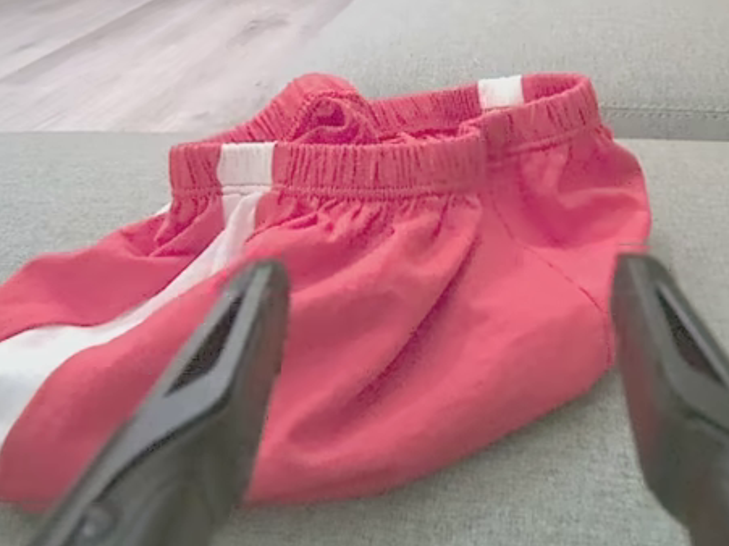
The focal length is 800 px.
Prompt: What distance is the spot at [312, 268] from the camera at? (in centimeters) Roughly is fine. Don't use digits.
Response: twenty-three centimetres

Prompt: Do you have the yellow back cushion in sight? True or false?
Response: false

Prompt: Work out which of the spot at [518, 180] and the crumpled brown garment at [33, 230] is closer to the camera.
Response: no crumpled brown garment in view

Prompt: Point to the garment.
Response: [372, 283]

Prompt: Depth to the spot at [228, 247], please. (in centimeters) Roughly is fine. Don't use digits.
Response: twenty-five centimetres

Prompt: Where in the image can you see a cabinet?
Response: no cabinet visible

